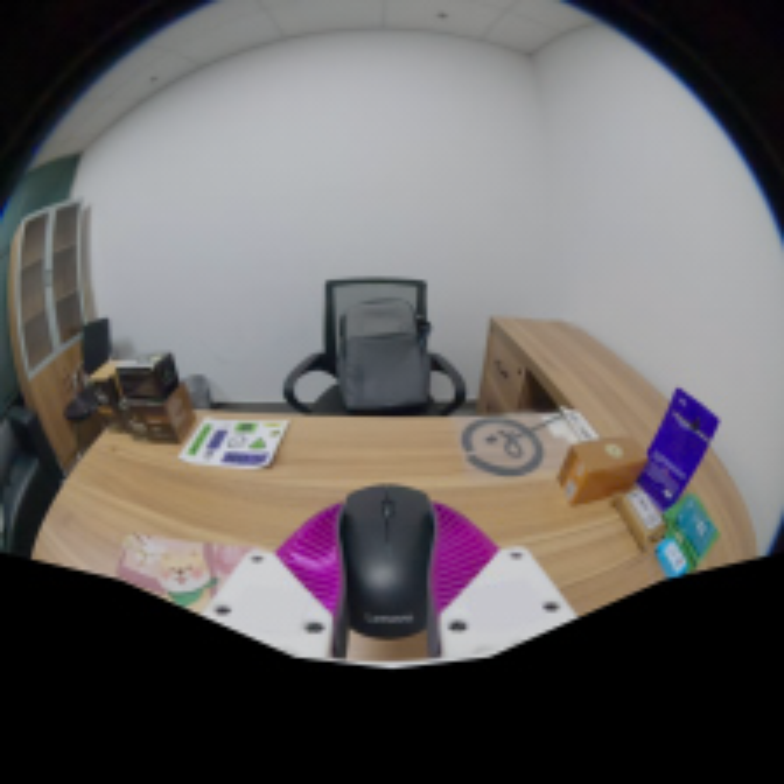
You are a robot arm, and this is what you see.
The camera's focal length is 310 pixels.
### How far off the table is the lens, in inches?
The camera is at 13.7 inches.

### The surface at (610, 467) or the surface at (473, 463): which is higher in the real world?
It's the surface at (610, 467).

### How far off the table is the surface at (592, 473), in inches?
Its height is 2.7 inches.

